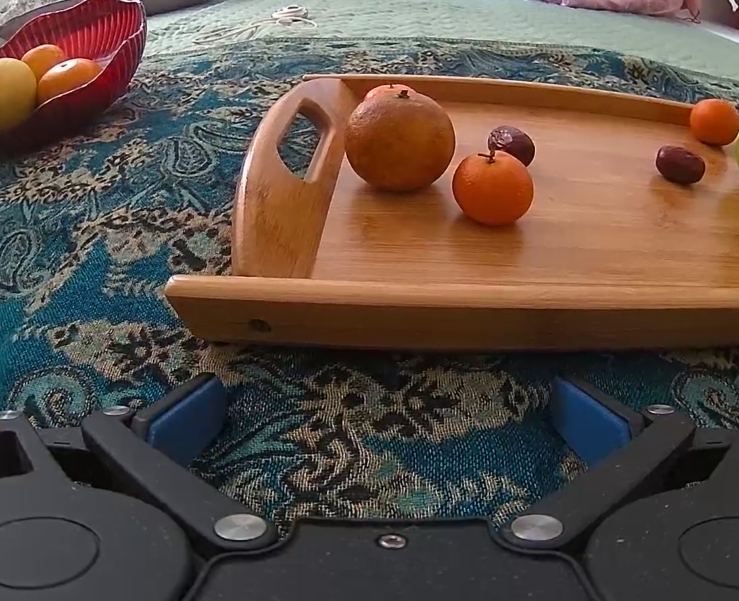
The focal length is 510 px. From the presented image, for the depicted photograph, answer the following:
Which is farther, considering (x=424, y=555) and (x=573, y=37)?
(x=573, y=37)

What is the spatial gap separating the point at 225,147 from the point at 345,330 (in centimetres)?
19.1

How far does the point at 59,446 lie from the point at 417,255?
154 millimetres

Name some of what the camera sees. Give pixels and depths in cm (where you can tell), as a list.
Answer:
- white cord (278, 17)
- teal patterned cloth (22, 252): 22.3 cm
- red bowl (83, 36): 42.0 cm
- wooden tray (584, 239): 21.1 cm

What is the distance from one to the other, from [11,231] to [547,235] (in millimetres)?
289

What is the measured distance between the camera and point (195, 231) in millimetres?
226

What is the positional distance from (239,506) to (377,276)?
0.135 meters

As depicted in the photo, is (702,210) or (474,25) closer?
(702,210)

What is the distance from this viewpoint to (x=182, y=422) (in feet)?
0.374

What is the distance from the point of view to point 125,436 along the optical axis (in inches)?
3.33

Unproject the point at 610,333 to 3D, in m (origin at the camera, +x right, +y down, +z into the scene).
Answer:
(0.080, 0.012, 0.155)

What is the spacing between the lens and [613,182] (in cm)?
25.2

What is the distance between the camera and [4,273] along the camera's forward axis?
0.209 meters

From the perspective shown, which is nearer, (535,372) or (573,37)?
(535,372)

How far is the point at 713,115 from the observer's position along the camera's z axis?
29.1cm

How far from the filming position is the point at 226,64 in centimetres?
48.3

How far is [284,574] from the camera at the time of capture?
0.179 feet

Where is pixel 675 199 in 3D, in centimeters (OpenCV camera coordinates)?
(17.0, -5.3, 23.9)
